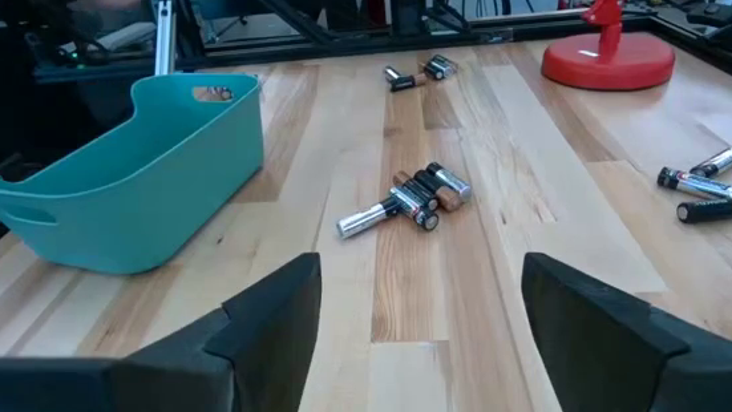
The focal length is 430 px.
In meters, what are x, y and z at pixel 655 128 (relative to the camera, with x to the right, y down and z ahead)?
(0.277, -0.074, 0.397)

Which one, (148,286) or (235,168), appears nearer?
(148,286)

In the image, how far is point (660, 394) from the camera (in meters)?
0.059

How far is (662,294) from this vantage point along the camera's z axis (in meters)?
0.242

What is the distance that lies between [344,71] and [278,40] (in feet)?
0.588

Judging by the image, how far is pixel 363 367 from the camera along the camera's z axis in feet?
0.747

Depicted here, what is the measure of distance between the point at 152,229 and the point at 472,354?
8.64 inches

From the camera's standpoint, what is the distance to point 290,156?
43.1cm

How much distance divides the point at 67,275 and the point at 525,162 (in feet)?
1.223

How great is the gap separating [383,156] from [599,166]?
0.624ft

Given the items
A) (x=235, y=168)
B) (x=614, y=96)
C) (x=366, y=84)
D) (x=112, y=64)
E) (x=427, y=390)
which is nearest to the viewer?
(x=427, y=390)

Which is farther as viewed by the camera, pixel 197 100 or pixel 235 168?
pixel 197 100

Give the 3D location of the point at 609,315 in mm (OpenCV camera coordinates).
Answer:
(41, 18, 70)

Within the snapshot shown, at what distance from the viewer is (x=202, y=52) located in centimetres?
71.2

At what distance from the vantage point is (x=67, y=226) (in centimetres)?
27.3

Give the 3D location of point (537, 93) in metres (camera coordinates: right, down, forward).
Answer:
(0.201, -0.132, 0.493)

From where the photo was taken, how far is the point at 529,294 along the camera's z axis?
101 millimetres

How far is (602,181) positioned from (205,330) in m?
0.348

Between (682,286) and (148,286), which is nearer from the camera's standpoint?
(682,286)

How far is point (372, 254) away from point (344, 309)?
0.050m

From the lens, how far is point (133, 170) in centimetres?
38.9

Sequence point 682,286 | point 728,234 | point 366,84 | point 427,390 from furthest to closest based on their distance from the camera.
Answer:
point 366,84, point 728,234, point 682,286, point 427,390

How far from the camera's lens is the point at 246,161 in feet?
1.248
